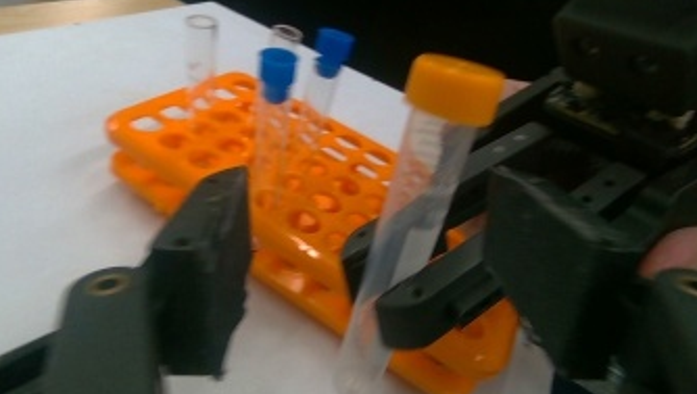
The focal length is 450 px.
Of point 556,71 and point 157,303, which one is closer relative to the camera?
point 157,303

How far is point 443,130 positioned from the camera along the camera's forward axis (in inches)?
4.01

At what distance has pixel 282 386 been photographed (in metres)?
0.210

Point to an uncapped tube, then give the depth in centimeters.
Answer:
(201, 42), 22.4 centimeters

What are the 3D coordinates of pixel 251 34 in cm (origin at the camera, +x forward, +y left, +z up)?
(52.5, 11.5, 19.2)

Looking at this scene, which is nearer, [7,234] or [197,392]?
[197,392]

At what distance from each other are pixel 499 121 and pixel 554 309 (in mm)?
111

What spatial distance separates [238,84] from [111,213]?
13.0cm

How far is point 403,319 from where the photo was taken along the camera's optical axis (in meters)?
0.121

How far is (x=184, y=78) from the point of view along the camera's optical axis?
40.7 centimetres

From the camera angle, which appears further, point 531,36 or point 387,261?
point 531,36

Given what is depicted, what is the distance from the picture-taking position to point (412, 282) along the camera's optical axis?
125mm

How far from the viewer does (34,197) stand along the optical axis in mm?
252

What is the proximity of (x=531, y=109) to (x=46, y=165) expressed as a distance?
0.908 feet

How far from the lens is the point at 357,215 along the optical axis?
0.248m

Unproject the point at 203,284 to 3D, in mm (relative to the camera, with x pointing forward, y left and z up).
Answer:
(73, 24, -14)

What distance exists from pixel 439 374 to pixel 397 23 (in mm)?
1036

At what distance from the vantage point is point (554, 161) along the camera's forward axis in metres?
0.171
